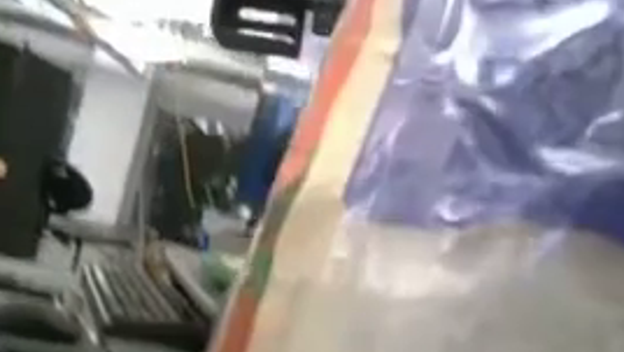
What depth does the camera see the surface at (406, 54) at, in inches?
=> Maybe 3 inches.
depth of the surface at (84, 96)
I need it in inches.
=> Its depth is about 134 inches.
Guess how far the surface at (448, 17) is from the lens. I need it in inches.
=> Looks like 3 inches.
